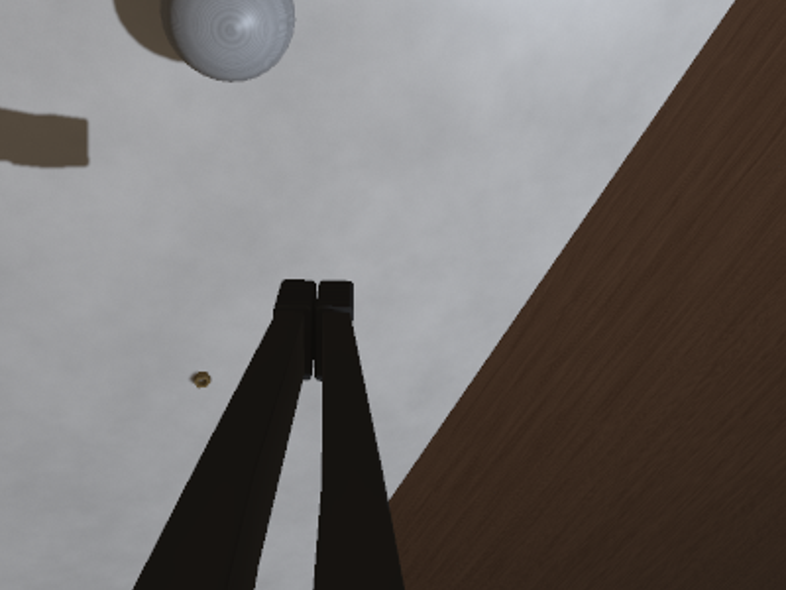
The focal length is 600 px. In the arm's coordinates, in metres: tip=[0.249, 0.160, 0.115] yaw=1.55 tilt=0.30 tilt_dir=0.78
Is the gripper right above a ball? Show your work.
Ball: at (226, 12)
Where the gripper would land: (270, 121)
Offset right in the image ≈ -0.018 m
Offset up in the image ≈ 0.068 m
Image right, in the arm's axes = (cos(yaw), sin(yaw)) = (cos(1.55), sin(1.55)) = (0.021, 1.000)
Image up, in the arm's axes = (-sin(yaw), cos(yaw)) = (-1.000, 0.021)
Move = offset right * image right + offset up * image up = -0.018 * (0.021, 1.000) + 0.068 * (-1.000, 0.021) = (-0.068, -0.017) m
Goal = tip + move = (0.249, 0.160) + (-0.068, -0.017) = (0.181, 0.143) m
Distance to move = sqrt((-0.068)^2 + (-0.017)^2) = 0.070 m
Lined up (within 0.02 m)? 0.070 >= 0.02, so no
